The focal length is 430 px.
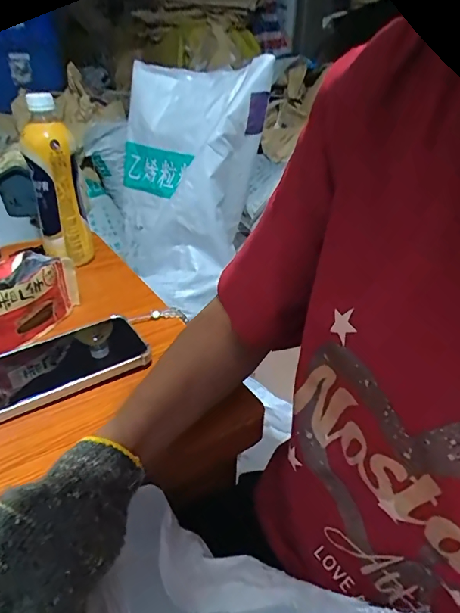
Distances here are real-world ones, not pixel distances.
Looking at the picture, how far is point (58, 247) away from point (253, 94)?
0.536m

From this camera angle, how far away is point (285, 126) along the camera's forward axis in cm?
224.3

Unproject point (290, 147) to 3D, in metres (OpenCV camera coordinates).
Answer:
(0.298, -0.790, 2.146)

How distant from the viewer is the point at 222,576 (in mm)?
289

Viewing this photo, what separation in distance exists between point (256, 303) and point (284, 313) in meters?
0.020

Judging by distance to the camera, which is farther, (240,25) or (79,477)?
(240,25)

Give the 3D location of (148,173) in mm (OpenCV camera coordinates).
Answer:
(-209, -342, 1114)

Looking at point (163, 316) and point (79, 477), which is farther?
point (163, 316)

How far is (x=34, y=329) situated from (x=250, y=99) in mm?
657

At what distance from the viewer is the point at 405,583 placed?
10.31 inches

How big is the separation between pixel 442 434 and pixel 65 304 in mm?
420

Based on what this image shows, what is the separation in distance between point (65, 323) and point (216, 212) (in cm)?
57.3

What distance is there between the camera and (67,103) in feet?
5.322

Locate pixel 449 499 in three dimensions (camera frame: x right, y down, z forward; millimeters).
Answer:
(98, 86, 193)

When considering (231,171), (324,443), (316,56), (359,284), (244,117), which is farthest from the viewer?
(316,56)

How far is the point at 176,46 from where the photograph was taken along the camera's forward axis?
8.251 ft

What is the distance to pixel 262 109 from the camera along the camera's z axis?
3.021ft

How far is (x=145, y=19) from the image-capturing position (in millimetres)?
2457

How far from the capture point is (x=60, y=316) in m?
0.481

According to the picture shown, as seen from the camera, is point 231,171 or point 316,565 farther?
point 231,171

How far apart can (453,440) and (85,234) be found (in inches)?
20.82

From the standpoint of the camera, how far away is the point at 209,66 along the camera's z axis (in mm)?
2274

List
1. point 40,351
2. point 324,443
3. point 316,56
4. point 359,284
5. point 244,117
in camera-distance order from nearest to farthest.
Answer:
point 359,284 → point 324,443 → point 40,351 → point 244,117 → point 316,56
